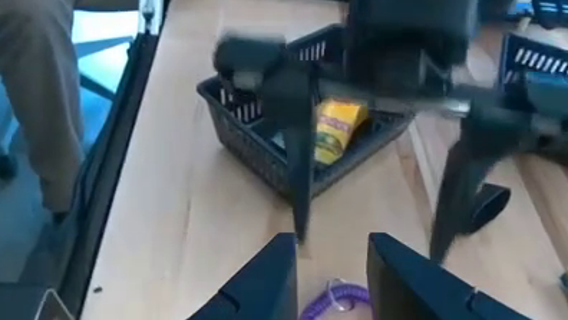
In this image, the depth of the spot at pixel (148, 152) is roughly 34.9 cm.
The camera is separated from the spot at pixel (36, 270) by 23.6 cm.
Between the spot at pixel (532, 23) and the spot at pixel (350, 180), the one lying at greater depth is the spot at pixel (532, 23).
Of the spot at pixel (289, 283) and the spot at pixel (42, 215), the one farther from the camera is the spot at pixel (42, 215).
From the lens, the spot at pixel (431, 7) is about 17.3 cm away.
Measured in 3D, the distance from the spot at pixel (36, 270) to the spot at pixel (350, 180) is 21.6 cm.
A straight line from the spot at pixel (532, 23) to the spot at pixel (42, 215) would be 122.7 cm long.
